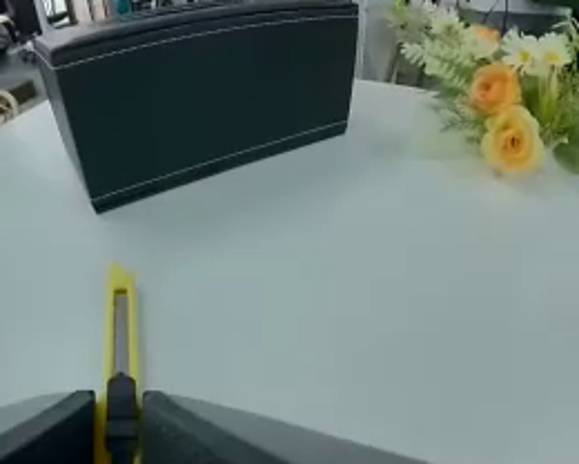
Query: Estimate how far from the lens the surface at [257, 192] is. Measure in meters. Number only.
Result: 0.205
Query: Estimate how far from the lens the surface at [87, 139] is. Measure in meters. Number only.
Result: 0.143
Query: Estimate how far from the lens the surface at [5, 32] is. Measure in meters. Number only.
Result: 3.377
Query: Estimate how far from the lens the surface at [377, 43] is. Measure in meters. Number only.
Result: 1.738
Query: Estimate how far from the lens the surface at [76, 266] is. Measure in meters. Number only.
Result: 0.143
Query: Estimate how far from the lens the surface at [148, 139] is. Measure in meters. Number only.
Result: 0.168
